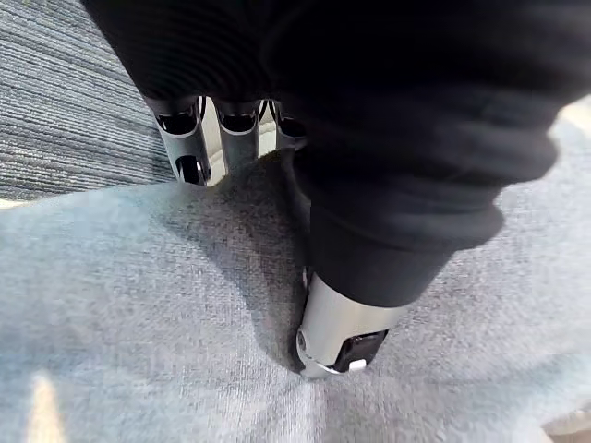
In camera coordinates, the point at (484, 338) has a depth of 9.5 cm.
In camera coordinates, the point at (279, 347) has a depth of 10.2 cm.
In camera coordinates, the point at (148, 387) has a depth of 10.1 cm.
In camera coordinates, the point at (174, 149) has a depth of 11.2 cm.
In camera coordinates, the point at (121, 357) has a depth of 10.4 cm.
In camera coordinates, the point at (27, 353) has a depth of 10.7 cm.
